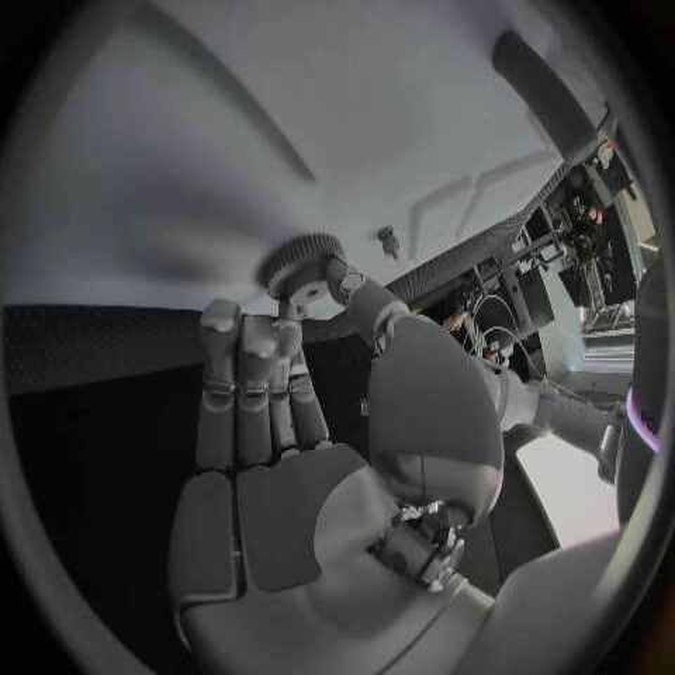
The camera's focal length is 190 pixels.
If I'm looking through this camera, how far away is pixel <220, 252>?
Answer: 0.086m
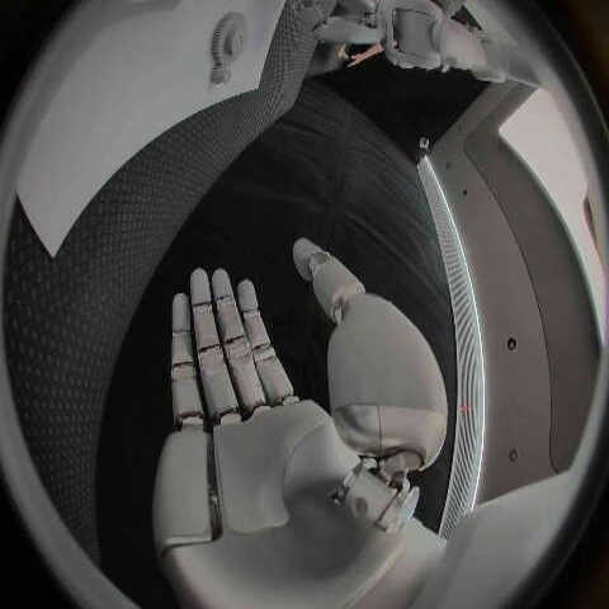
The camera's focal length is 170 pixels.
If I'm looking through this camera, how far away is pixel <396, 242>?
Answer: 1.023m
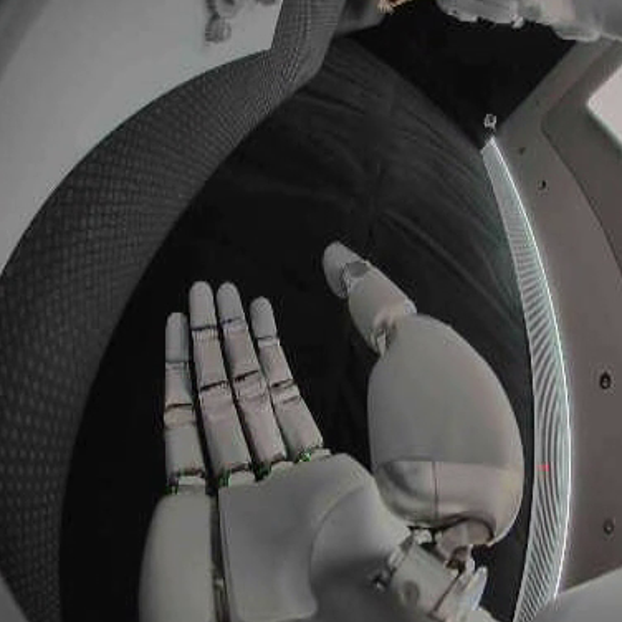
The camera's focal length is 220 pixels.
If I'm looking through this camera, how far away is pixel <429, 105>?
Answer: 1.703m
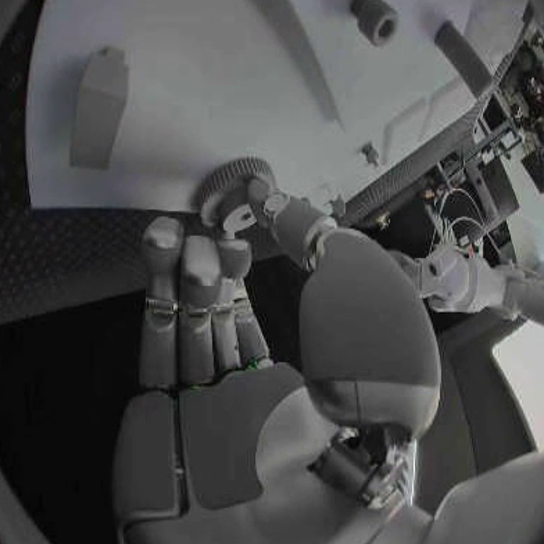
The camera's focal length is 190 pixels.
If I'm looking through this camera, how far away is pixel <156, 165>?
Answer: 0.079m
